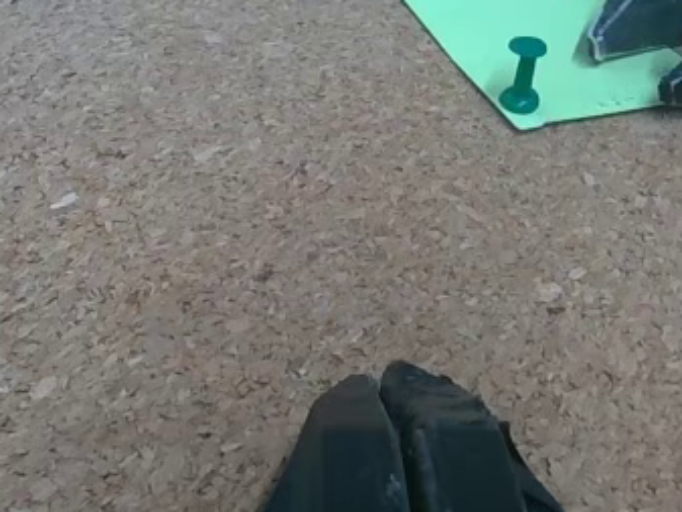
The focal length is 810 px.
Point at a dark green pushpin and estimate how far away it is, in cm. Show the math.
Pixel: (519, 100)
Edge pixels: (517, 114), (529, 38)
Size in pixels = sqrt((529 - 517)^2 + (114 - 38)^2) = 77 px
Physical size: about 1.4 cm
Depth = focal length * physical size / size in pixels = 810 * 1.4 / 77 = 14.7 cm
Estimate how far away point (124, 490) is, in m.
0.10
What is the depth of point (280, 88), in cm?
15.0
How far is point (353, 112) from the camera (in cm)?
14.7
